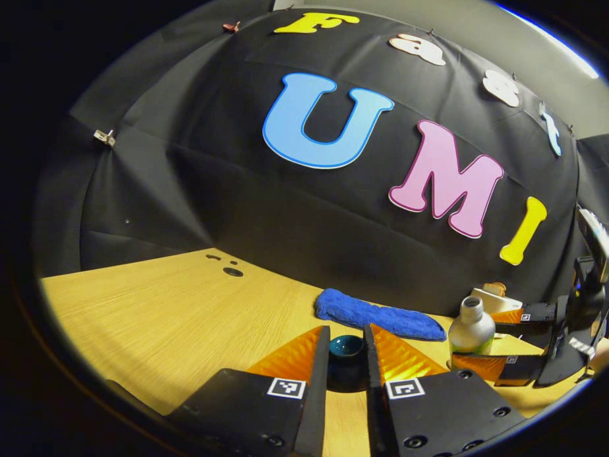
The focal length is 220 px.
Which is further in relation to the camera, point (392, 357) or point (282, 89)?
point (282, 89)

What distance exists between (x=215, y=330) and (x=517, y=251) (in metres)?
0.928

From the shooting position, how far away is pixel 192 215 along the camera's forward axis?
589 mm

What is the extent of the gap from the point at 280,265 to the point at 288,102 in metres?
0.543

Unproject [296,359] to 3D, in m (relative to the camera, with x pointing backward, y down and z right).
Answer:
(-0.088, 0.074, -0.008)

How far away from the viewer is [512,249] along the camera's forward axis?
1.553 ft

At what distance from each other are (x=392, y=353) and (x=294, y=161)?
53.0cm

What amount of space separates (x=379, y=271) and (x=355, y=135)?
449mm

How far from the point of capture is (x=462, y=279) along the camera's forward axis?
54.1 centimetres

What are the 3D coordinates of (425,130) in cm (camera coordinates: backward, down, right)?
(-49.3, -34.5, 34.4)

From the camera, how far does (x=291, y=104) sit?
1.661 ft

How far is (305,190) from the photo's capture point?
55.7 cm

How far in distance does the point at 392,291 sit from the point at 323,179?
0.430m

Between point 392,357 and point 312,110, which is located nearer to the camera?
point 392,357

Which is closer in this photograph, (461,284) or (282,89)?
(282,89)

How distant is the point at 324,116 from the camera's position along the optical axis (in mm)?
515

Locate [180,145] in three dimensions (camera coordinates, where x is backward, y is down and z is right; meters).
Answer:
(-0.534, -0.290, -0.403)

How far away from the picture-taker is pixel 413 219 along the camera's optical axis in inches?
21.00

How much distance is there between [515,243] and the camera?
0.467 metres

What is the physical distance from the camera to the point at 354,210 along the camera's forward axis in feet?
1.814

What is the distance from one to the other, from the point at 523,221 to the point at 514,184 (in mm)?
163
